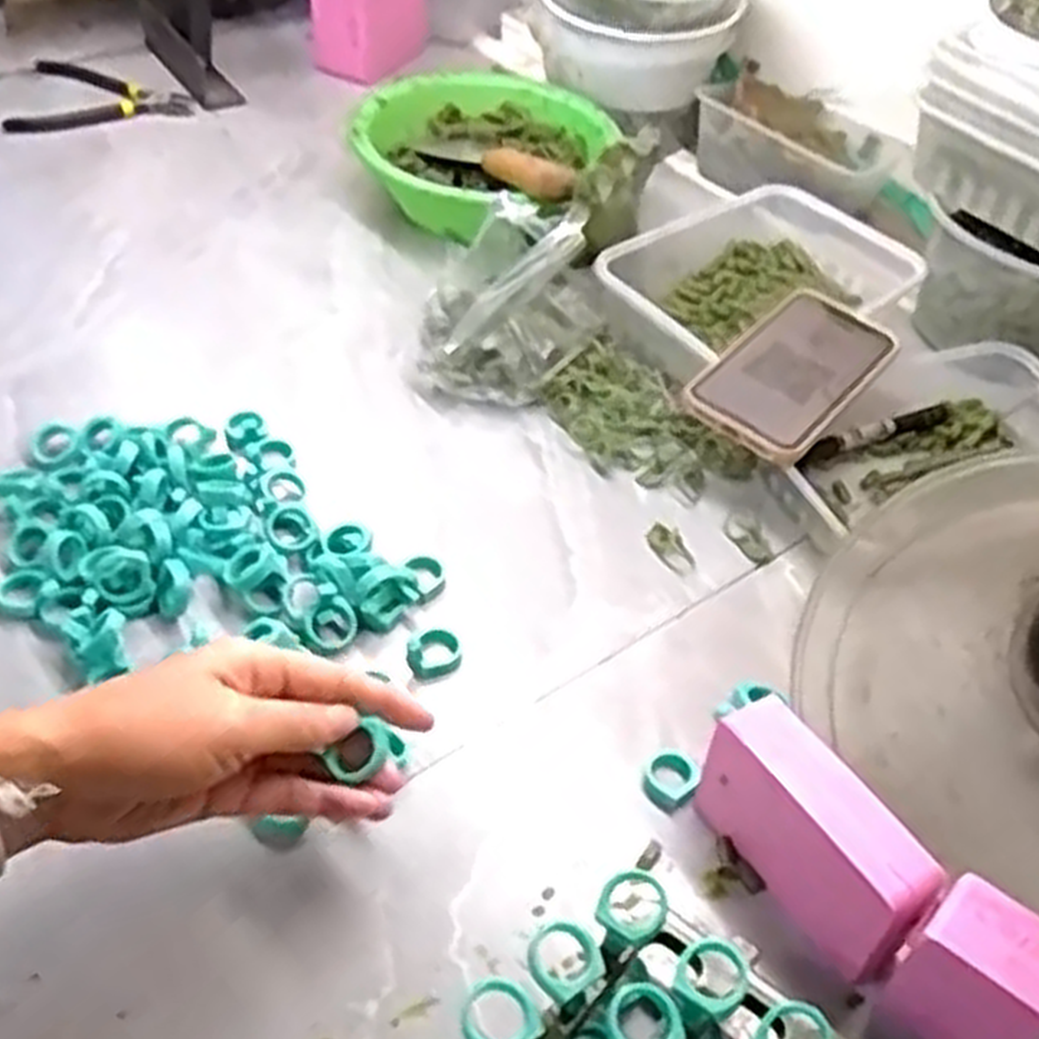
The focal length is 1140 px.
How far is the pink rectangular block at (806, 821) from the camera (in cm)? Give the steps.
Opposite edges: (713, 729), (907, 936)
True size ~ 12.1 cm
Size in pixels = sqrt((907 - 713)**2 + (936 - 729)**2) = 284 px
Depth = focal length * true size / size in pixels = 1140 * 12.1 / 284 = 48.6 cm
